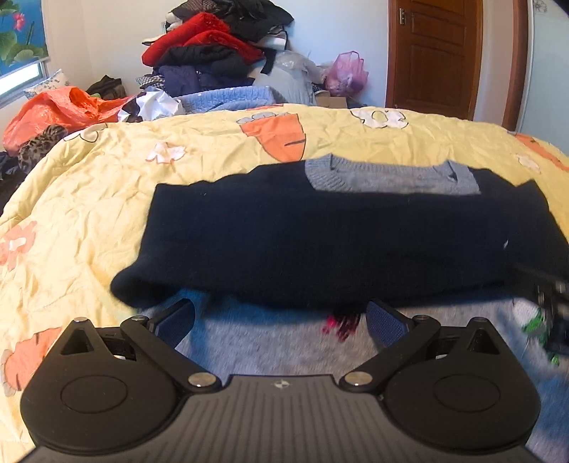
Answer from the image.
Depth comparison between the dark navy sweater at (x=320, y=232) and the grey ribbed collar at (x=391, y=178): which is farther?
the grey ribbed collar
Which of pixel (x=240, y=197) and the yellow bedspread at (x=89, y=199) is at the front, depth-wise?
pixel (x=240, y=197)
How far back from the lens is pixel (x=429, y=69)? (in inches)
approx. 64.2 inches
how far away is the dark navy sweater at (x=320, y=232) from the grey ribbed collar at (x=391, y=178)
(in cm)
approx. 12.8 centimeters
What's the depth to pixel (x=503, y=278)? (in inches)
approx. 5.6 inches
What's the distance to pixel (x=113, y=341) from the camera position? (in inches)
approx. 3.1 inches
